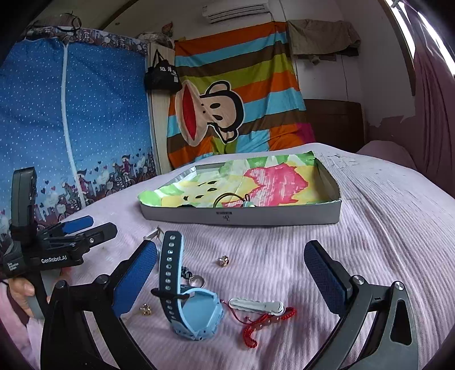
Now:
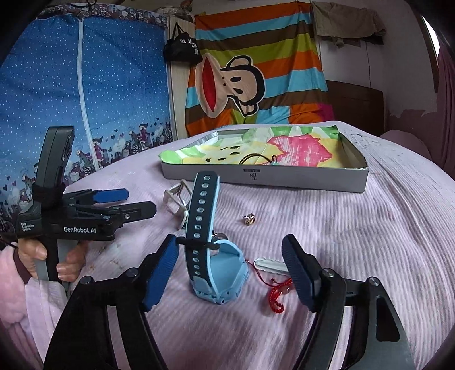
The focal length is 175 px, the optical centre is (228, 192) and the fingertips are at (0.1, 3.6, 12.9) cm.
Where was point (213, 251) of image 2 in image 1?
[183, 300]
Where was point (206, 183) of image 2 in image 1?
[172, 243]
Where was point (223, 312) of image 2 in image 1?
[202, 347]
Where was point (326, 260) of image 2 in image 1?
[297, 297]
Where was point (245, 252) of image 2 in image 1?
[220, 293]
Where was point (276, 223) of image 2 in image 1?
[249, 264]
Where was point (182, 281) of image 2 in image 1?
[164, 322]
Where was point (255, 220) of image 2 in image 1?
[229, 262]
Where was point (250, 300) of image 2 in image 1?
[226, 337]
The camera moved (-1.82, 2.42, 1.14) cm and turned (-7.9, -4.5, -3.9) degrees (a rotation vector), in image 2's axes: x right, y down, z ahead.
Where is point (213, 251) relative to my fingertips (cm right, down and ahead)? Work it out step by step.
Same point in image 1: (183, 300)
Lens distortion: too large to triangulate
Depth ≈ 16.5 cm
Right of the camera ≈ -1.5 cm
Down from the camera ≈ 5.8 cm
Offset = (right, down, depth) - fingertips = (-1.5, 5.8, 16.5) - (0.1, 3.6, 12.9) = (-1.6, 2.2, 3.6) cm
Between the fingers? no
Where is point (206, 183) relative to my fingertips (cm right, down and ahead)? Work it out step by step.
Same point in image 1: (172, 243)
Lens distortion: too large to triangulate
Depth ≈ 11.8 cm
Right of the camera = (x - centre x) * depth / focal length = (206 - 228) * 11.8 / 175 = -1.5 cm
Down from the camera = (y - centre y) * depth / focal length = (183 - 192) * 11.8 / 175 = -0.6 cm
Offset = (right, down, depth) - fingertips = (-1.5, -0.6, 11.8) - (0.1, 3.6, 12.9) = (-1.6, -4.2, -1.1) cm
Between the fingers? no
